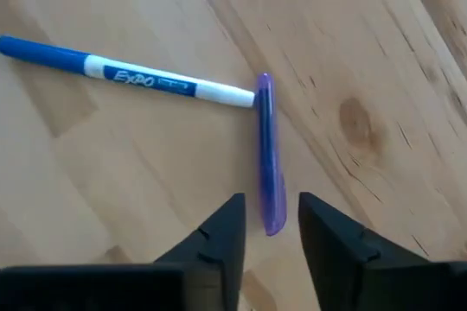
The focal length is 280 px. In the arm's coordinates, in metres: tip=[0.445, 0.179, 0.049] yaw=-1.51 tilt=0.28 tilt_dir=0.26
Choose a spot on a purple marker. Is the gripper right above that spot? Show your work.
Purple marker: pixel (267, 151)
Where the gripper would land: (272, 182)
Offset right in the image ≈ -0.002 m
Offset up in the image ≈ 0.017 m
Image right, in the arm's axes = (cos(yaw), sin(yaw)) = (cos(-1.51), sin(-1.51)) = (0.061, -0.998)
Image up, in the arm's axes = (-sin(yaw), cos(yaw)) = (0.998, 0.061)
Move = offset right × image right + offset up × image up = -0.002 × (0.061, -0.998) + 0.017 × (0.998, 0.061) = (0.017, 0.003) m
Target = tip + move = (0.445, 0.179) + (0.017, 0.003) = (0.462, 0.182) m
Distance to move = √(0.017² + 0.003²) = 0.017 m
Lined up (within 0.02 m)? 0.017 < 0.02, so yes
